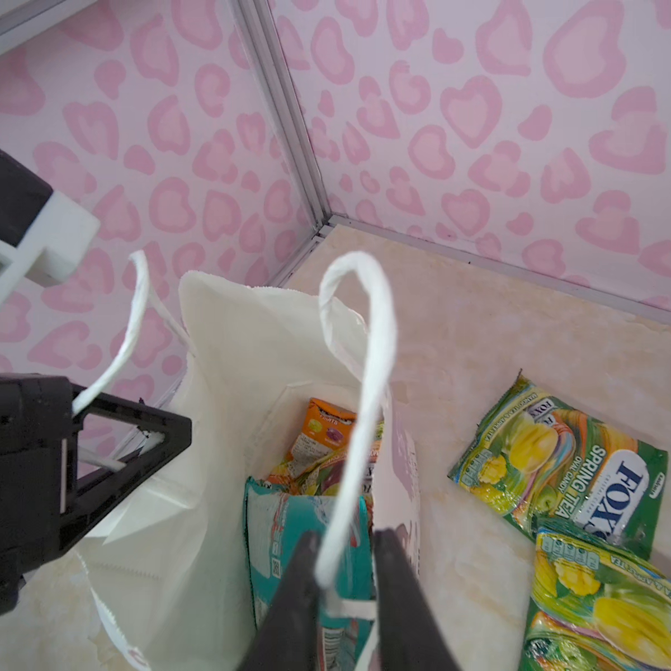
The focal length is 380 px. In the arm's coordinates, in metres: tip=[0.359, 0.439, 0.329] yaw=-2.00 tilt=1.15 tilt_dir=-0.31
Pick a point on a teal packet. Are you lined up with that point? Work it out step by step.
Teal packet: pixel (276, 540)
Going straight down, the gripper lands at: (341, 551)
Error right in the picture ≈ -0.092 m
Error up in the picture ≈ 0.040 m
Picture right, in the arm's axes = (cos(yaw), sin(yaw)) = (cos(-2.00), sin(-2.00)) = (-0.416, -0.909)
Picture up, in the arm's axes = (-sin(yaw), cos(yaw)) = (0.909, -0.416)
Move = error right × picture right + error up × picture up = -0.092 × (-0.416, -0.909) + 0.040 × (0.909, -0.416) = (0.075, 0.067) m
Goal = tip + move = (0.359, 0.439) + (0.075, 0.067) = (0.434, 0.506) m
Length of the move = √(0.075² + 0.067²) = 0.101 m
Lined up (within 0.02 m)? 0.101 ≥ 0.02, so no
